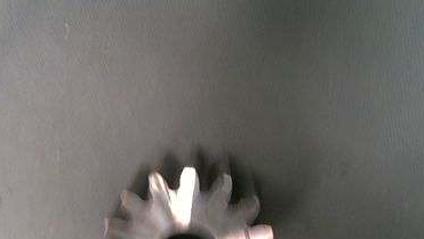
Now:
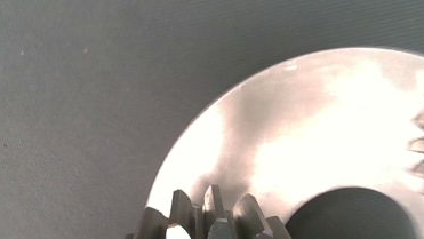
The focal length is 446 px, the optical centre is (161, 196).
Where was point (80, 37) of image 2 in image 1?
out of view
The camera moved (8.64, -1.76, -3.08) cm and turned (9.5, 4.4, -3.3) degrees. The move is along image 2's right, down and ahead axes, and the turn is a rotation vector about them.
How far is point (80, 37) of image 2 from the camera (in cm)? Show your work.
Match in image 1: out of view, so can't triangulate
Estimated depth ≈ 14.0 cm
